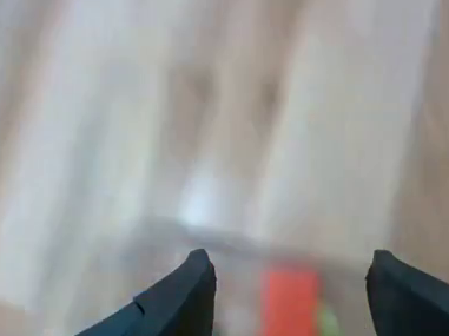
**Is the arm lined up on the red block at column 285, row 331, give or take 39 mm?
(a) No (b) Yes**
(a)

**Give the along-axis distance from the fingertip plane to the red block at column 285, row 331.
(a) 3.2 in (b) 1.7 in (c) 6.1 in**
(a)

